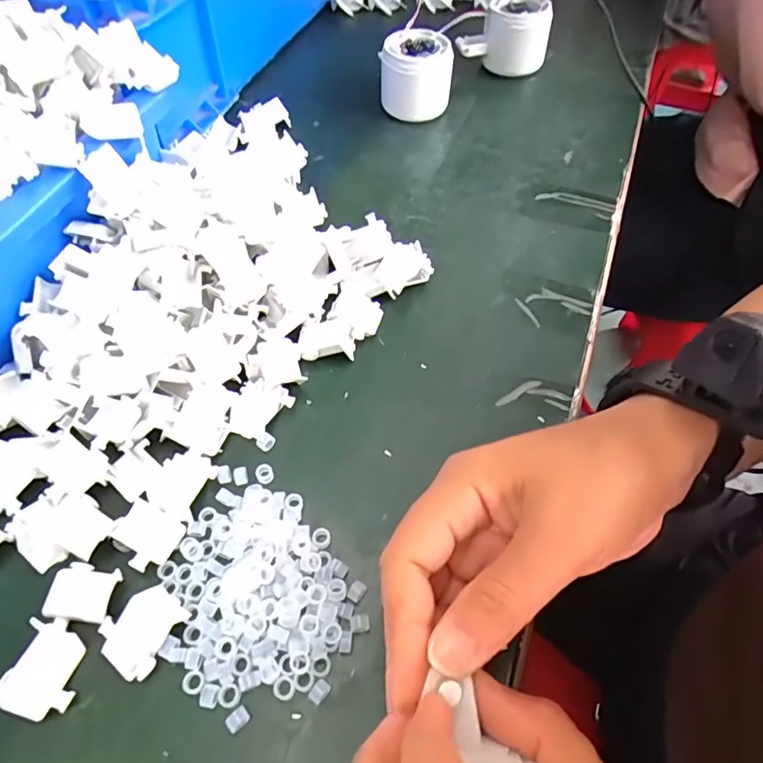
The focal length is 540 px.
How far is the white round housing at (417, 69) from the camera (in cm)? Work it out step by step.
Endpoints: (417, 28), (417, 123)
Physical size ≈ 8.0 cm
Size in pixels = 123 - 28 = 95 px
Depth = focal length · physical size / size in pixels = 540 · 8.0 / 95 = 45.5 cm
